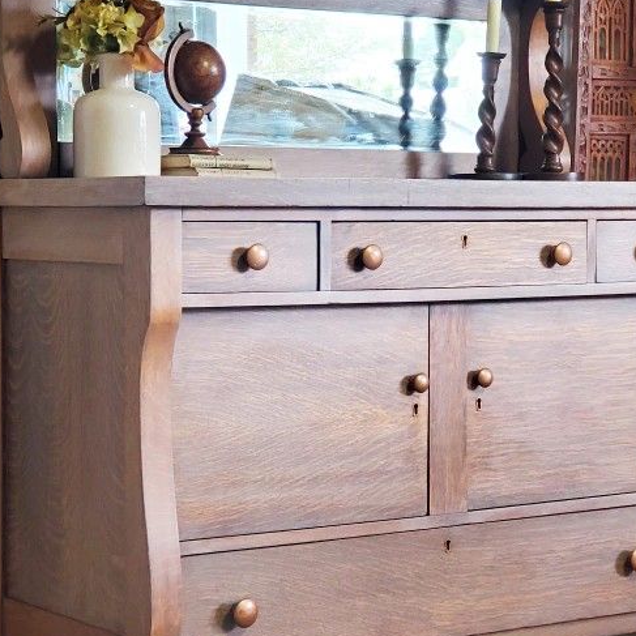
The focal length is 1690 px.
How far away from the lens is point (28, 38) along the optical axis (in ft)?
8.93

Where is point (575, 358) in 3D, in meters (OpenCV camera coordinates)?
(0.43, 0.07, 2.83)

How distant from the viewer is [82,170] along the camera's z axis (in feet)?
8.56

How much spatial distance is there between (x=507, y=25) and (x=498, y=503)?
1019 mm

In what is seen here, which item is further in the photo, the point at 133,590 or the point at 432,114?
the point at 432,114

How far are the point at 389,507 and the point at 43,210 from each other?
2.33ft

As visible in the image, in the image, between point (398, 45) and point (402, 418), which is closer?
point (402, 418)

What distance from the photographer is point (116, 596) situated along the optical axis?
2.49 metres

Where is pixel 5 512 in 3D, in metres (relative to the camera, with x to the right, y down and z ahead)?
(-0.51, 0.32, 2.76)

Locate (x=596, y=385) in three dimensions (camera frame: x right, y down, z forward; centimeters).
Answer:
(47, 11, 285)

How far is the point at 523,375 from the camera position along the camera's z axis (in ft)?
9.09

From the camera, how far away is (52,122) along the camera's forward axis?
9.05ft

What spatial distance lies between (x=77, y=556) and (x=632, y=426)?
38.6 inches

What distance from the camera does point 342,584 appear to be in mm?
2601

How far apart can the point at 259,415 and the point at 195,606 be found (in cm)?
30

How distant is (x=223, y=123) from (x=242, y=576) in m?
0.85

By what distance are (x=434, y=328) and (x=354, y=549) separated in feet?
1.21

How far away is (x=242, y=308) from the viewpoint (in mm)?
2490

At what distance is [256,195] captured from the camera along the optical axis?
2.44 meters

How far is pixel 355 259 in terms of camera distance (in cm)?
257
